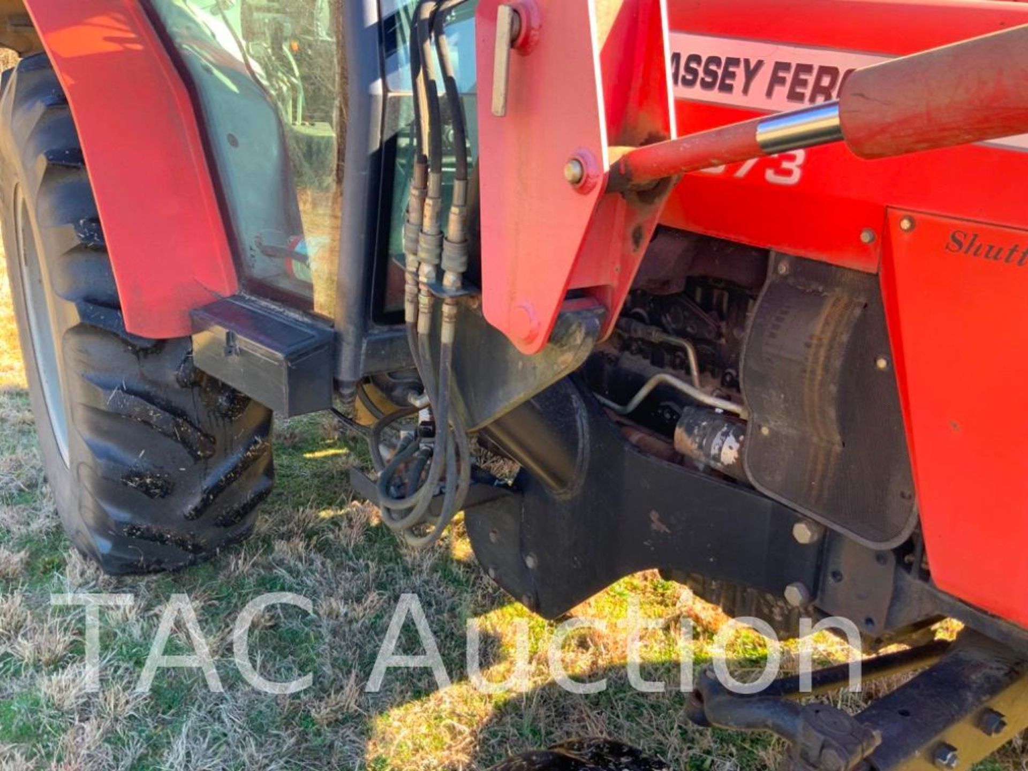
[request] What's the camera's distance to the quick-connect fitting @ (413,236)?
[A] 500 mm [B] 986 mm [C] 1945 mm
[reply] [C]
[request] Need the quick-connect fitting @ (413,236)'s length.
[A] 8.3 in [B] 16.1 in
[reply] [A]
